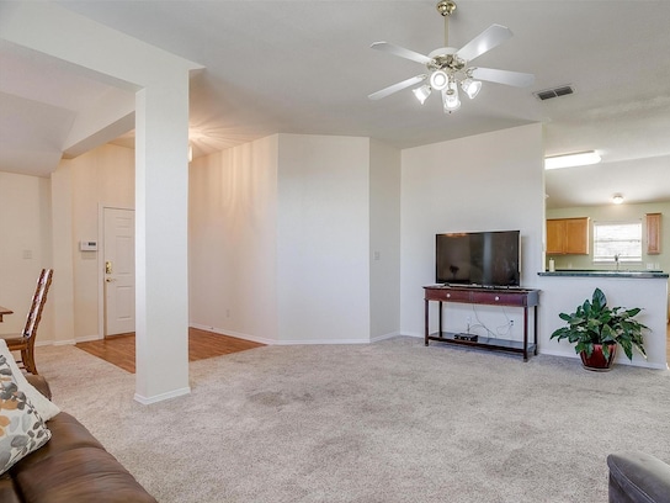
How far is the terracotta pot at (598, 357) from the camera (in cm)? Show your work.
Endpoints: (579, 354), (615, 354)
True size ≈ 38.6 cm
Size in pixels = 615 - 579 = 36 px
Focal length ≈ 380 px
Depth = focal length × true size / size in pixels = 380 × 38.6 / 36 = 407.4 cm
